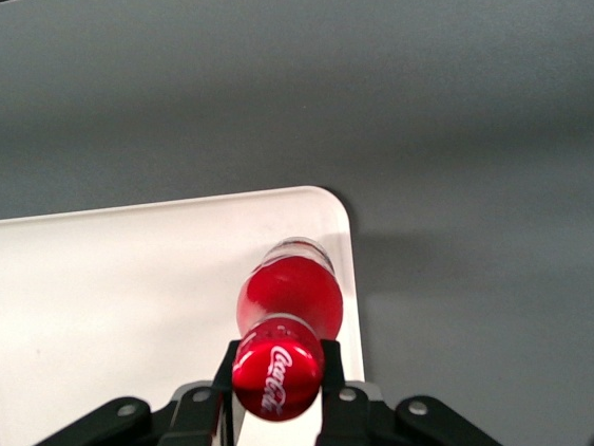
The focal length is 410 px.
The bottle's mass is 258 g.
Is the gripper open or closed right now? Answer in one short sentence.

The gripper looks closed around the bottle.

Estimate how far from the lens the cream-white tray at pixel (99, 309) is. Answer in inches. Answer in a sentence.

From the lens, the cream-white tray at pixel (99, 309) is about 15 inches away.

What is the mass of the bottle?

258 g

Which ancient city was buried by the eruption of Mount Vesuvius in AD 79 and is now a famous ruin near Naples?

Pompeii

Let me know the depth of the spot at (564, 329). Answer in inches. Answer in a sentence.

Measured from the camera, the spot at (564, 329) is 13 inches away.

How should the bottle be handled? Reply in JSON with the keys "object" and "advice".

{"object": "bottle", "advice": "Hold it firmly without squeezing too hard, move it smoothly, and set it down gently so it does not tip over."}

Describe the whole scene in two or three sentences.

A black gripper is at the bottom of the view, with a bottle between its fingers that has a shiny red cap with white Coca-Cola lettering. Beside and beneath it is a cream-white tray with rounded corners. The tray rests on a plain grey surface.

